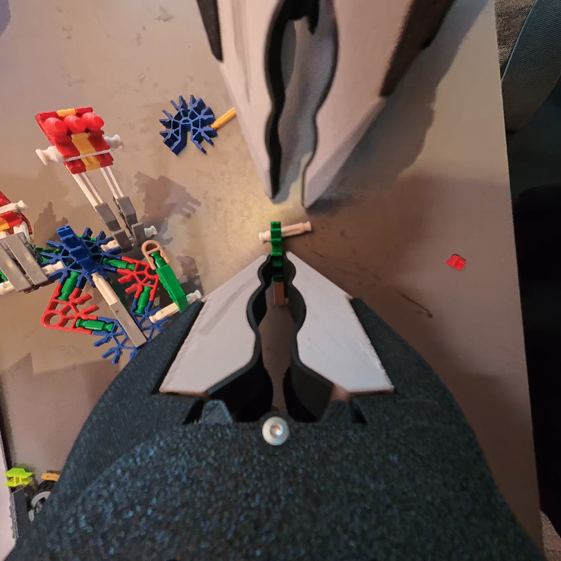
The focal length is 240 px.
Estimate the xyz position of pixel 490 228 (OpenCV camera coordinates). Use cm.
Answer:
(12.2, -3.0, 13.7)

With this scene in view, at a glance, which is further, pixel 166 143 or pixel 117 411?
pixel 166 143

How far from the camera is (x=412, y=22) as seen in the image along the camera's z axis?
0.072m

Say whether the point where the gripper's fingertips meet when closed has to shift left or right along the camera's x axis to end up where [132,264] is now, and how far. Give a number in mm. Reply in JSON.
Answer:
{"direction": "left", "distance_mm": 92}

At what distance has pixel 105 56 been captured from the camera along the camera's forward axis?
0.165m

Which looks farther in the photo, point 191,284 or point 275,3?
point 191,284

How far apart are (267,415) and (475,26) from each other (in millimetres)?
260

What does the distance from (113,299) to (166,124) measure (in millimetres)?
119

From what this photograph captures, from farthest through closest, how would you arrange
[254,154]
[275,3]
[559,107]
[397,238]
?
[559,107], [397,238], [254,154], [275,3]

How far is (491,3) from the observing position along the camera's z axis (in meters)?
0.133

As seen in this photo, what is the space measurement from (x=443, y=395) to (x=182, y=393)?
2.73 inches

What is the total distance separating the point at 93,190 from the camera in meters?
0.122

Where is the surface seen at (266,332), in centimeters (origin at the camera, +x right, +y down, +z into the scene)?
(-0.9, 3.4, 15.6)

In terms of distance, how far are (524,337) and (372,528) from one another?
6.55 inches

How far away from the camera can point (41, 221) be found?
6.90 inches

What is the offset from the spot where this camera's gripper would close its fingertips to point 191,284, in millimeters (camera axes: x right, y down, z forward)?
(-61, 18, 10)

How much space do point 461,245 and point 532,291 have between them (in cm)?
5.1

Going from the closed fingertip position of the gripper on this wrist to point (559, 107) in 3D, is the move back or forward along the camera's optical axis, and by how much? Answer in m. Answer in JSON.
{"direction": "forward", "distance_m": 0.375}

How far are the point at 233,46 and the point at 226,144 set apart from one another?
6.7cm

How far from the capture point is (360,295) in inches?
5.80

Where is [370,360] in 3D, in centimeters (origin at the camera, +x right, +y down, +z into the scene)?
(2.7, 2.4, 7.1)

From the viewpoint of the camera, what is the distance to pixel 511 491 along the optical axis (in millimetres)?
139

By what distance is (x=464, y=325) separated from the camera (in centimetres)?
14.0

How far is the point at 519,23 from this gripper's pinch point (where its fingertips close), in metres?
1.578

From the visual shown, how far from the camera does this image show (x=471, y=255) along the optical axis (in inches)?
5.44

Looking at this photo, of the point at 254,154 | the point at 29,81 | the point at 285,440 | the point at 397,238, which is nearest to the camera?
the point at 285,440

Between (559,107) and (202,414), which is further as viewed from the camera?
(559,107)
